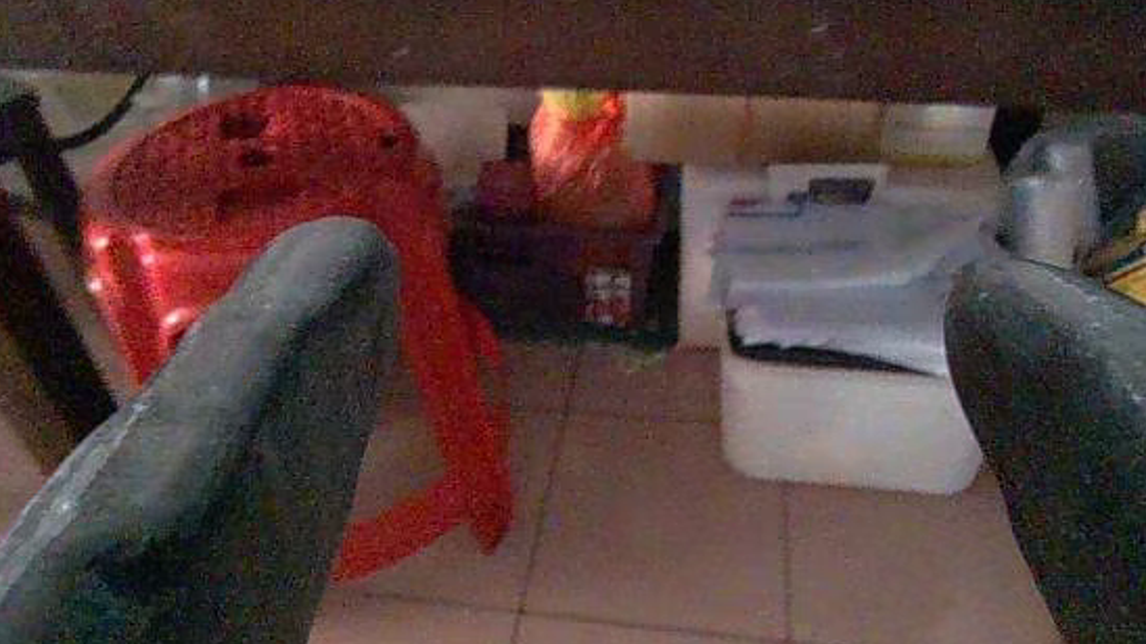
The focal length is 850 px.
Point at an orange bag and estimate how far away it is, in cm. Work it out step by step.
Position in the image: (590, 180)
Opposite edges: (532, 159), (632, 159)
Apparent size = 632 - 532 = 100 px
Physical size ≈ 13.0 cm
Distance = focal length × physical size / apparent size = 850 × 13.0 / 100 = 110.5 cm
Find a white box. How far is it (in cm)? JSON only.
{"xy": [804, 425], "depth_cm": 92.1}
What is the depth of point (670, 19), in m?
0.43
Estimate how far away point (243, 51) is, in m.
0.49
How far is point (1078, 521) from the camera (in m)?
0.07
